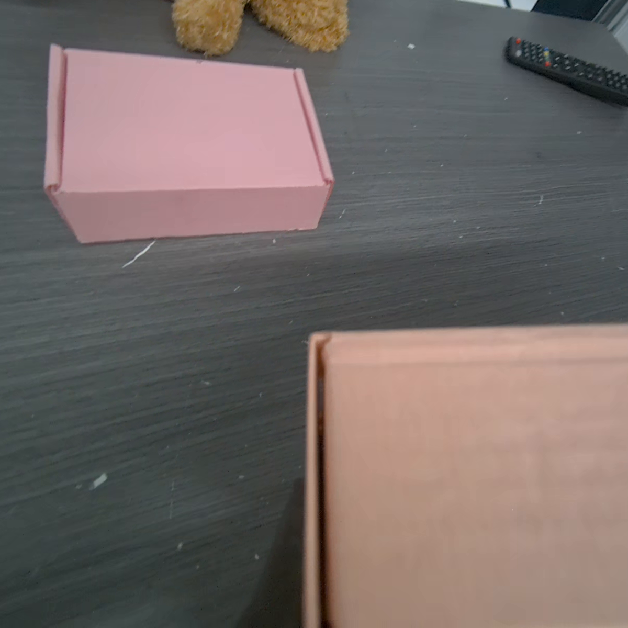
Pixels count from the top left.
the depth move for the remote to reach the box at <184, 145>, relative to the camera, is closer
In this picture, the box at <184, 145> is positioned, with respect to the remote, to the left.
